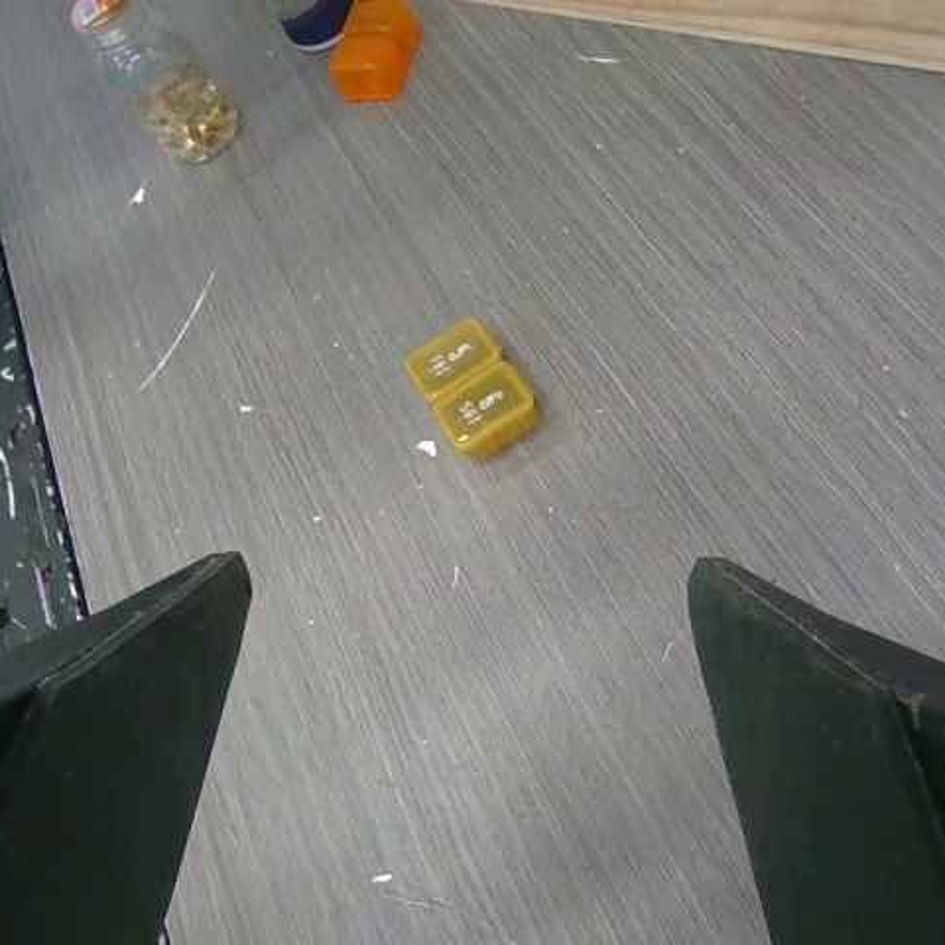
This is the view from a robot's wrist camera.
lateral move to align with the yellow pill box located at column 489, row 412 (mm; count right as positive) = +8
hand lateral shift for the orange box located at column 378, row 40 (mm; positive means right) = -54
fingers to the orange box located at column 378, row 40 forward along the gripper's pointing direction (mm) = 400
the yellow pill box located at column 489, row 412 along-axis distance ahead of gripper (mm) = 157
